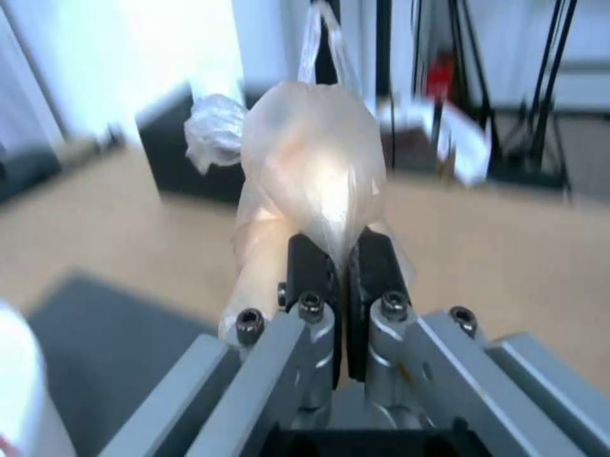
(1) Which one is farther, camera-wise: pixel x=176, y=260 or pixel x=276, y=364?
Solution: pixel x=176, y=260
(2) What distance is pixel x=4, y=36 from the camera at?
Solution: 23.9 inches
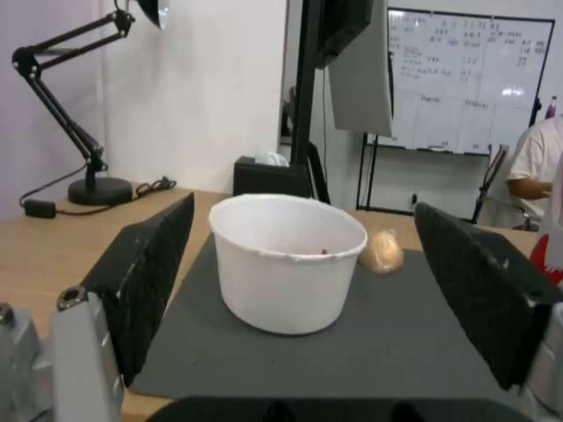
(3) Which one is farther, camera-wise: pixel x=196, y=87 or pixel x=300, y=355?
Solution: pixel x=196, y=87
(4) What distance is the bowl at x=288, y=261 from the camera at?
Solution: 12.4 inches
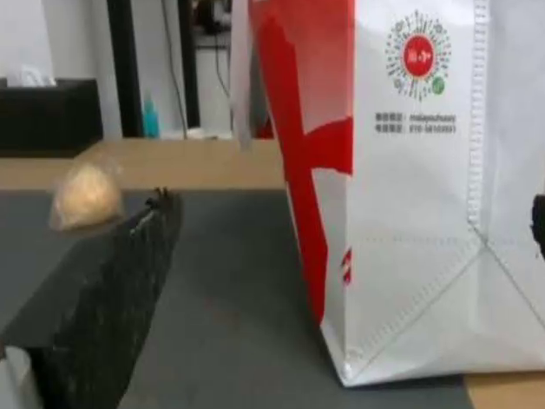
(5) Which one is farther, camera-wise: pixel x=177, y=4 or the round red logo at x=420, y=56?
Solution: pixel x=177, y=4
(6) What distance is pixel x=430, y=184 from the camera at?
Solution: 11.5 inches
